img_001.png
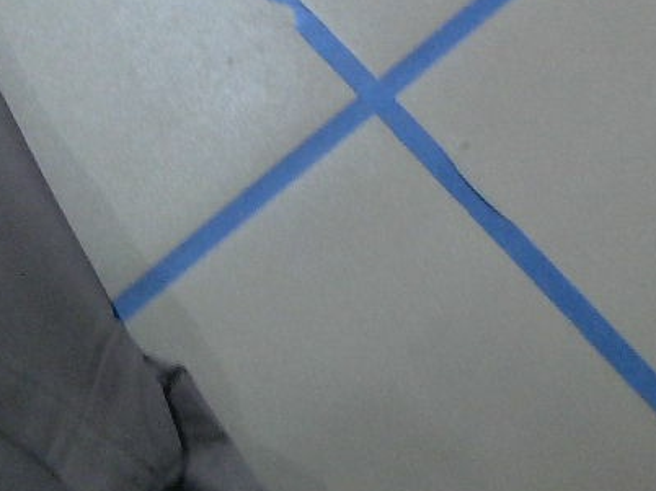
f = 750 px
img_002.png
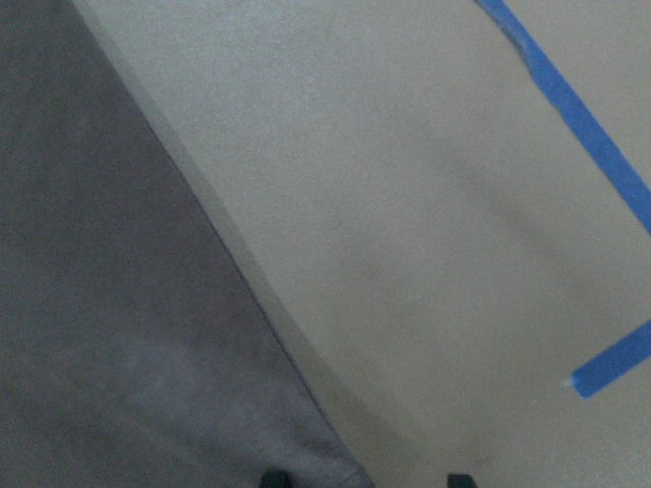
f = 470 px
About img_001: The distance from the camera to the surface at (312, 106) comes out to 30.3 centimeters.
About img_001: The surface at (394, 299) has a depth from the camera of 28.0 centimeters.
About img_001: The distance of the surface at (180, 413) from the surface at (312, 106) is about 13.0 centimeters.
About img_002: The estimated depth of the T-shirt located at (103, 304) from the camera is 18.1 centimeters.
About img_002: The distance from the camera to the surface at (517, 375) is 16.8 centimeters.
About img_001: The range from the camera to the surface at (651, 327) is 27.1 centimeters.
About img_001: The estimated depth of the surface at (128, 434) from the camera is 26.5 centimeters.
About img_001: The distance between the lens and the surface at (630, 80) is 29.6 centimeters.
